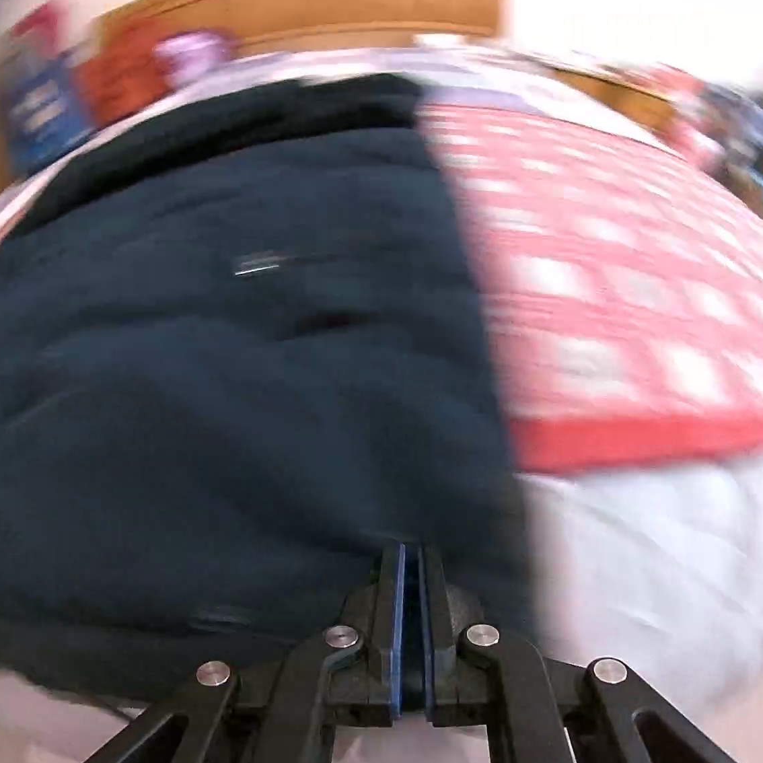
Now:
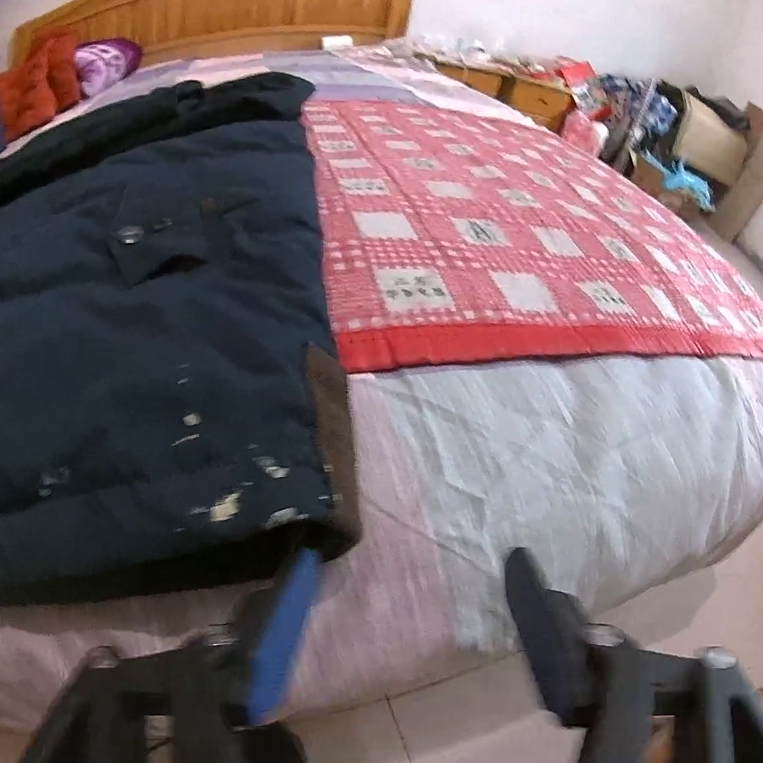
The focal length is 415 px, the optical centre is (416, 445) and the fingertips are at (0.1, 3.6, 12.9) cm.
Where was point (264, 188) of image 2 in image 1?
[405, 215]
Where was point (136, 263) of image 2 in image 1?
[281, 307]
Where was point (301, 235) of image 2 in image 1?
[455, 283]
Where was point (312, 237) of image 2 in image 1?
[466, 287]
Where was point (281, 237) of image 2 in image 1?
[436, 286]
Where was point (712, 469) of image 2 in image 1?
out of view
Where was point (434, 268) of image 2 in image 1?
[596, 336]
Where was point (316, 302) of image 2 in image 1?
[488, 384]
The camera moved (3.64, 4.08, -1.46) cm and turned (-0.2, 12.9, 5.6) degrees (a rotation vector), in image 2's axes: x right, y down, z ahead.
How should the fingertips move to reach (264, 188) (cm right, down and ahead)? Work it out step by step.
In image 1: (405, 215)
Lens distortion: too large to triangulate
Estimated depth ≈ 22.5 cm
Right of the camera ≈ -10.2 cm
Down from the camera ≈ -17.2 cm
Offset = (right, down, depth) − fingertips = (-10.2, -17.2, 22.5) − (0.1, 3.6, 12.9) = (-10.3, -20.8, 9.6) cm
Would the fingertips close on that exact spot? no
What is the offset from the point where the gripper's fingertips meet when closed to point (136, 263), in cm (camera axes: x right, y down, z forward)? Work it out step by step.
In image 1: (281, 307)
Lens distortion: too large to triangulate
Estimated depth ≈ 17.0 cm
Right of the camera ≈ -15.1 cm
Down from the camera ≈ -9.8 cm
Offset = (right, down, depth) − fingertips = (-15.1, -9.8, 17.0) − (0.1, 3.6, 12.9) = (-15.2, -13.4, 4.1) cm
Would the fingertips close on that exact spot? no
